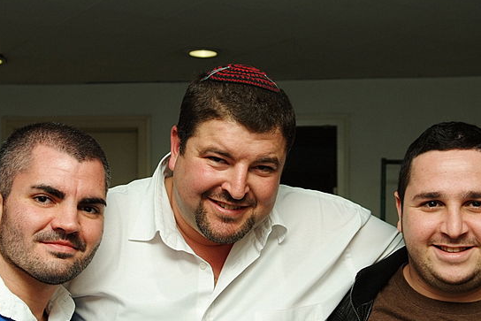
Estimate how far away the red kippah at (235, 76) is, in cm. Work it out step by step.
Edges: (201, 78), (281, 90)
Physical size: about 11.9 cm
Size in pixels = sqrt((281 - 201)^2 + (90 - 78)^2) = 81 px
Focal length: about 760 px
Depth = focal length * physical size / size in pixels = 760 * 11.9 / 81 = 111.7 cm
